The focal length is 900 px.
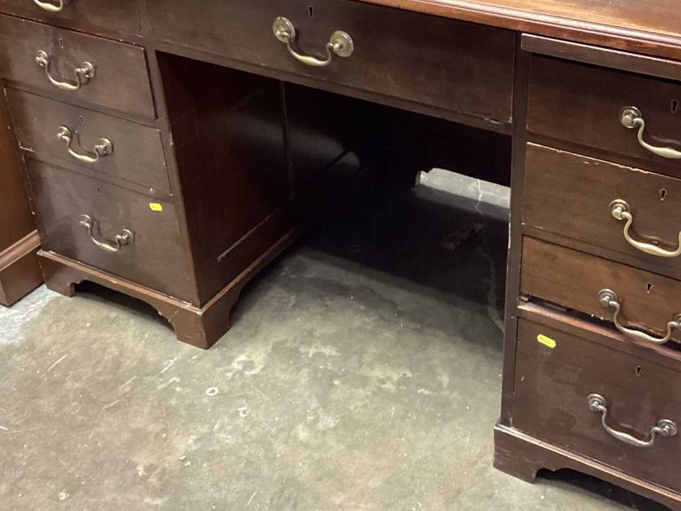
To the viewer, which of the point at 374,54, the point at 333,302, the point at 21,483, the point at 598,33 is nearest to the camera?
the point at 598,33

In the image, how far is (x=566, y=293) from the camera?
1284 mm

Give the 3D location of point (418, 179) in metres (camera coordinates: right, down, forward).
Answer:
(0.20, -0.20, 2.34)

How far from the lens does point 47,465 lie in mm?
1641

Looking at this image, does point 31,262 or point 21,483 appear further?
point 31,262

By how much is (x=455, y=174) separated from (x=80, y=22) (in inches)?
44.4

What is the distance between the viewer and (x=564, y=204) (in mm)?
1197

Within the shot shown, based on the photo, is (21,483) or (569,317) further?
(21,483)

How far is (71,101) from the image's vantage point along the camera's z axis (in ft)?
5.41

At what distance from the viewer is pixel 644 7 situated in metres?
1.05

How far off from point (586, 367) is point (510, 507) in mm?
311

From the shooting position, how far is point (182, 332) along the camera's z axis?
1.86m

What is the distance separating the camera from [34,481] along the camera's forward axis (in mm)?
1613

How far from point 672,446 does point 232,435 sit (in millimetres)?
766

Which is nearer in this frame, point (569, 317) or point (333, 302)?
point (569, 317)

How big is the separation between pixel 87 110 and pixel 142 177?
15 cm

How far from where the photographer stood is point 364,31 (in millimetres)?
1202

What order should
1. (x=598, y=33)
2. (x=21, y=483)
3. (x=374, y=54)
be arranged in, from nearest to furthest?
(x=598, y=33) < (x=374, y=54) < (x=21, y=483)

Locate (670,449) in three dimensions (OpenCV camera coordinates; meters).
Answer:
(0.49, 0.29, 1.34)

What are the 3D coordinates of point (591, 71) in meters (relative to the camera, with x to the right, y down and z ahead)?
(0.30, -0.22, 1.06)

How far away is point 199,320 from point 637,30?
3.57 feet

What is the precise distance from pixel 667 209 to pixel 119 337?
3.91 ft

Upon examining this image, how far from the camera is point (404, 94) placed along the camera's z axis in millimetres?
1230
